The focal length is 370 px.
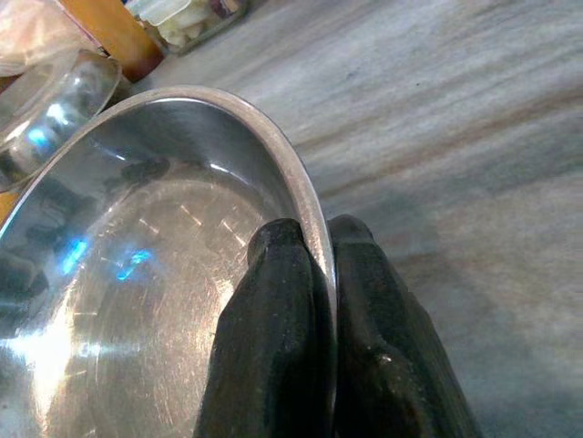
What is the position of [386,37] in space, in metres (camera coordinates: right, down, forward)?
(0.048, -0.092, 0.188)

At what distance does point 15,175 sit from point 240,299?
0.956 feet

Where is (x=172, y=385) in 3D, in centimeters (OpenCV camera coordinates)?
(-4.1, 5.8, 12.7)

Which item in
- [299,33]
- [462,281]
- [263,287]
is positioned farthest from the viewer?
[299,33]

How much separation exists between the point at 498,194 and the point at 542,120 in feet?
0.097

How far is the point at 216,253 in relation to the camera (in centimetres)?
13.9

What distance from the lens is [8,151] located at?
0.266 m

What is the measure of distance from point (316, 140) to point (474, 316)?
9.9 centimetres

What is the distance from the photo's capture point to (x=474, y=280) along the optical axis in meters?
0.099

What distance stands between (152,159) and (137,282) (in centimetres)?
5.2

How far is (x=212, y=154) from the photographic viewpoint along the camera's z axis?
0.143m

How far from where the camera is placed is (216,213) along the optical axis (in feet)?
0.475

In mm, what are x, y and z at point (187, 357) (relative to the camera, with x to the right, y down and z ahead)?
(-37, 49, 129)

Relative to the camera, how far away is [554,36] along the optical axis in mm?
130

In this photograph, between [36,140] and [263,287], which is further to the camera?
[36,140]

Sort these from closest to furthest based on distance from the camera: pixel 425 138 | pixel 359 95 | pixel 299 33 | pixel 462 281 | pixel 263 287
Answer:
pixel 263 287, pixel 462 281, pixel 425 138, pixel 359 95, pixel 299 33

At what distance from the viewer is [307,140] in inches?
6.63

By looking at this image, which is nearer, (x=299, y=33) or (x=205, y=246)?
(x=205, y=246)

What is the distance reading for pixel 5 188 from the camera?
27.9 cm

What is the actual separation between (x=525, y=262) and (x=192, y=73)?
0.303 m

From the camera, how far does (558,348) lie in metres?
0.082

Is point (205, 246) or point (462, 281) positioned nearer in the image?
point (462, 281)

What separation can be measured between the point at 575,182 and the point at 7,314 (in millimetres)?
207
